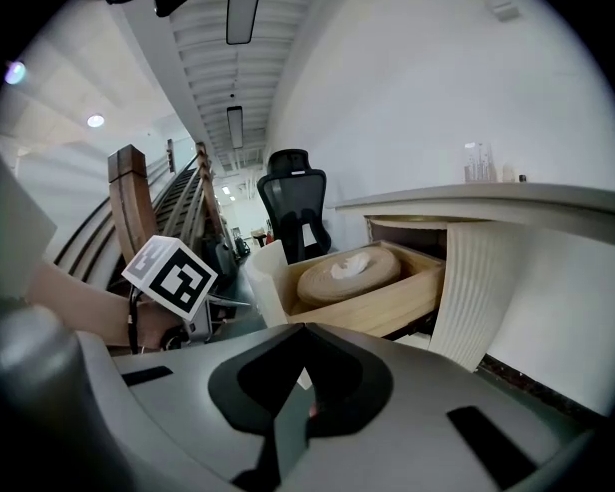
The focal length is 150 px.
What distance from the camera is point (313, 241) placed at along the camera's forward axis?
1090mm

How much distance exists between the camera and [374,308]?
0.618 feet

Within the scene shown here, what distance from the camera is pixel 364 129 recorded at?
690mm

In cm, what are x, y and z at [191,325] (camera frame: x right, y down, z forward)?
(-13.6, 9.3, 13.9)

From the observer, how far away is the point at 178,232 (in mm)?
983

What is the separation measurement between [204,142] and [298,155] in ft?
8.317

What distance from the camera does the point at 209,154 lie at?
2.586 metres

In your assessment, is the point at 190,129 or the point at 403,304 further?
the point at 190,129

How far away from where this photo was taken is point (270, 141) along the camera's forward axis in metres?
2.560

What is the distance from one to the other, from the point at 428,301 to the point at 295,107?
1.959 m

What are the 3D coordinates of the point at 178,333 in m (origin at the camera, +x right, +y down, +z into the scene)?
(-0.160, 0.108, 0.136)

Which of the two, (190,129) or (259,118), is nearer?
(190,129)

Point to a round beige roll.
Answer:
(346,271)

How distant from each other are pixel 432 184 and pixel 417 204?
56.6 centimetres

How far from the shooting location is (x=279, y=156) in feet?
2.965

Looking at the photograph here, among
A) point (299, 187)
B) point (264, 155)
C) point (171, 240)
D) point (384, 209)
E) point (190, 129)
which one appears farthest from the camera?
point (264, 155)

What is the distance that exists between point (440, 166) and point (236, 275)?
2.580 metres

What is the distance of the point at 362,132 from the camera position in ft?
2.333
